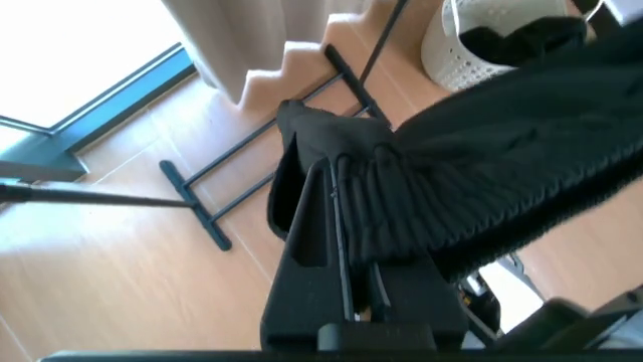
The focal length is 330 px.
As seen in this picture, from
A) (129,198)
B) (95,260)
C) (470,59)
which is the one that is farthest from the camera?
(95,260)

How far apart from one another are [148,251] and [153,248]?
0.070ft

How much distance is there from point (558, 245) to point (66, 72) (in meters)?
1.862

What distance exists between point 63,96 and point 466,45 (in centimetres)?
146.9

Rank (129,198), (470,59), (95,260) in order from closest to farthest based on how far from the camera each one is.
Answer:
(129,198)
(470,59)
(95,260)

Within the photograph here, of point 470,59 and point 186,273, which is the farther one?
point 186,273

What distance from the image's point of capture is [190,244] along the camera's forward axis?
1.245 metres

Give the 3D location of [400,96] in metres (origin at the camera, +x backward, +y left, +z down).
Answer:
(-1.325, -0.331, -0.342)

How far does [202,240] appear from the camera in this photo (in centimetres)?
124.7

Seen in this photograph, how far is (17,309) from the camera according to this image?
1.200 metres

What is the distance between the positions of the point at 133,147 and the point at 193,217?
0.353 m

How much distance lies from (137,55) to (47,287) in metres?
0.913

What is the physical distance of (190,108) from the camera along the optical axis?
126.9cm

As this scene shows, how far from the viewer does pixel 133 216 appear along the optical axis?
4.080 feet

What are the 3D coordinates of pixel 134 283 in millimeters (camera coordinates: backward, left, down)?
(-1224, 691, 384)

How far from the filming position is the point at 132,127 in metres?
1.252

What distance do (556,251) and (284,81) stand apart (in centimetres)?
128.0

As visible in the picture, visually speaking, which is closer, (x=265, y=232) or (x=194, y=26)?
(x=194, y=26)

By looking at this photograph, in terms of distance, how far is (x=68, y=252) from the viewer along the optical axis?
122.3 centimetres

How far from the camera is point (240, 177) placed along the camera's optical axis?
1.269 meters

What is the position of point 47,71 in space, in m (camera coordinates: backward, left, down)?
(-0.962, 0.796, -0.320)

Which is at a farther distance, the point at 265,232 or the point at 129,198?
the point at 265,232

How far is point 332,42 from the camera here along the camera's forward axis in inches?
52.25
